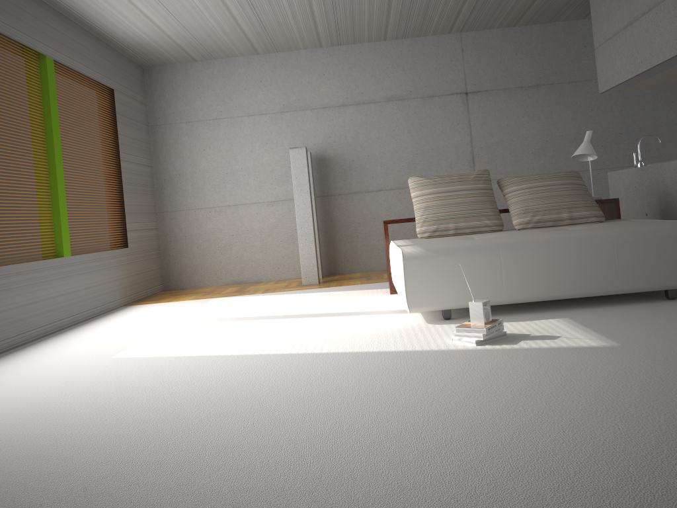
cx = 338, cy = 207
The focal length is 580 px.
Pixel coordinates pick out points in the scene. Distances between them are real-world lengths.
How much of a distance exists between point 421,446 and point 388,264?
145 inches

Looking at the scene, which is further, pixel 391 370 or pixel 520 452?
pixel 391 370

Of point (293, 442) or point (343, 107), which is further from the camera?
point (343, 107)

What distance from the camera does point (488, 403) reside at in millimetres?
2341

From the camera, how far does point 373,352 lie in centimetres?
336

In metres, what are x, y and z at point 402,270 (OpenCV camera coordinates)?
(0.45, 0.44, 4.05)

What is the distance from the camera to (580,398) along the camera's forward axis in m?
2.29

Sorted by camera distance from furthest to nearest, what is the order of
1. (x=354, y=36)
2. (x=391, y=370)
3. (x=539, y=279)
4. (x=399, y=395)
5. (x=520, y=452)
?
1. (x=354, y=36)
2. (x=539, y=279)
3. (x=391, y=370)
4. (x=399, y=395)
5. (x=520, y=452)

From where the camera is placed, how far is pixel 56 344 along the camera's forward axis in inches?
183

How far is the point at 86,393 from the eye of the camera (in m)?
3.08

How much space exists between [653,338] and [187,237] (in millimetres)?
6320

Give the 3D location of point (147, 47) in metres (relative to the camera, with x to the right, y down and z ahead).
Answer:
(-2.41, -2.01, 7.37)

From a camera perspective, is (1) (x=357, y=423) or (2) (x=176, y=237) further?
(2) (x=176, y=237)

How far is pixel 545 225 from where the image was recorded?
5163 millimetres

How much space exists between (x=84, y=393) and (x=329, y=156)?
5.40 m

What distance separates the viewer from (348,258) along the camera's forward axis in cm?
805

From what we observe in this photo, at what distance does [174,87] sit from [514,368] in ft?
22.0

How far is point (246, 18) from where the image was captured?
6649mm

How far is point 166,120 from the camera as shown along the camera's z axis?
8.18m

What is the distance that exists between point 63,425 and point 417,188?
3.77m

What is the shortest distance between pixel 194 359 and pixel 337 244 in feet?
14.9

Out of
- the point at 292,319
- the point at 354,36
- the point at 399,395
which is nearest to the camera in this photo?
the point at 399,395

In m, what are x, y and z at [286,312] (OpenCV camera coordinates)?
(-0.46, 0.93, 5.16)
